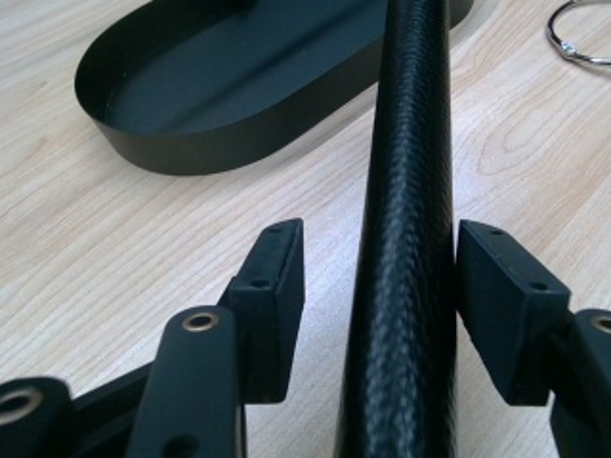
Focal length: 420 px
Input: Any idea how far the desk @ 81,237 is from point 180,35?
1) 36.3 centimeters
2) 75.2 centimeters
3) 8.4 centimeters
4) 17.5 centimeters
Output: 4)
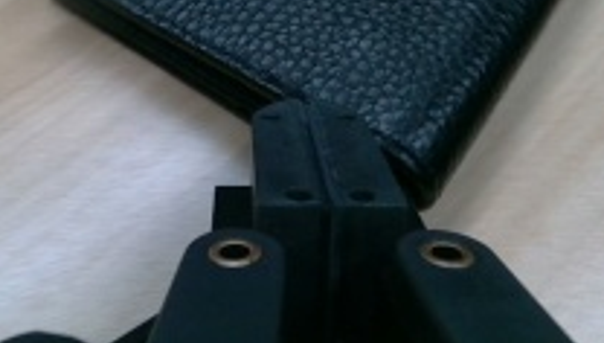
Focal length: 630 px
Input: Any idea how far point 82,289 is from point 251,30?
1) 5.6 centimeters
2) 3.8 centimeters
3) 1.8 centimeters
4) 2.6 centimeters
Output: 1)
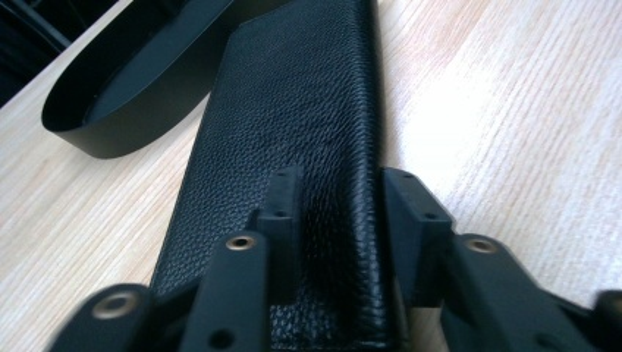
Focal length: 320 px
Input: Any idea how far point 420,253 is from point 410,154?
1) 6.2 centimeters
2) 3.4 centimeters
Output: 1)
